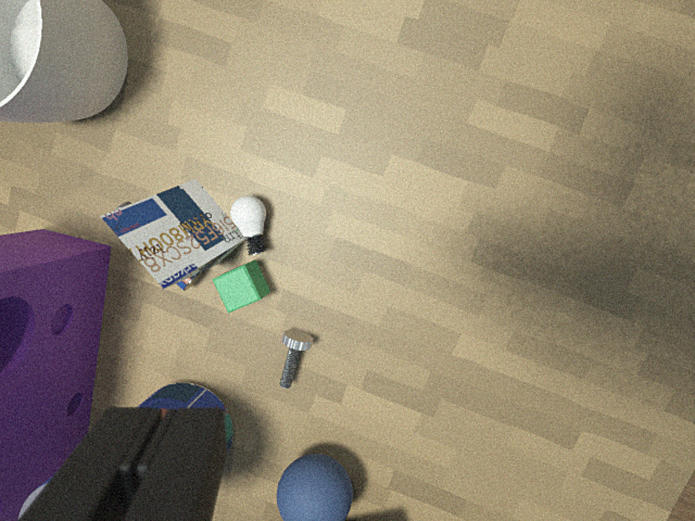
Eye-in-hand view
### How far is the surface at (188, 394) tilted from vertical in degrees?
0

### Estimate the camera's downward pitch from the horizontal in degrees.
77

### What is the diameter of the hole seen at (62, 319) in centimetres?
2.0

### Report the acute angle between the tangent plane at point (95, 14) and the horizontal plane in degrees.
85

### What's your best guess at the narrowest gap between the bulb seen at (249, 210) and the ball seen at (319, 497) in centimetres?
13.2

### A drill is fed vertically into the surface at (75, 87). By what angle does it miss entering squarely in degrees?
87

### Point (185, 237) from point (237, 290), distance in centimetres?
4.4

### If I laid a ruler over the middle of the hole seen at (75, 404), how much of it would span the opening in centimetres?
1.7

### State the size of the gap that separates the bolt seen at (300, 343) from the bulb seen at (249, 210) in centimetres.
5.2

